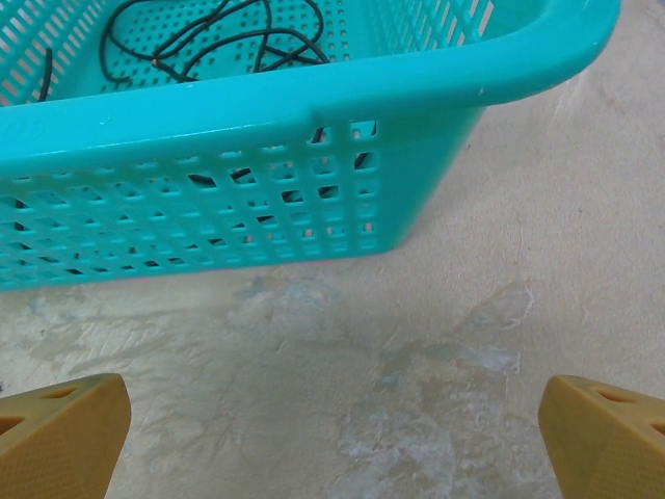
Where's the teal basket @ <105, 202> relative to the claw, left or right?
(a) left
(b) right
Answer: (a)
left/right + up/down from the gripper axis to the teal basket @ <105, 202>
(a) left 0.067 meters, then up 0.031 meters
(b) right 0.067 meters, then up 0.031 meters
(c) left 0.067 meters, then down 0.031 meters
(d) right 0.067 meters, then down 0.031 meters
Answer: (a)
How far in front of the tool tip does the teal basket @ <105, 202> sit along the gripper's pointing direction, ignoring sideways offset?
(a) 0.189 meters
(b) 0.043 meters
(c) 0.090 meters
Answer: (b)
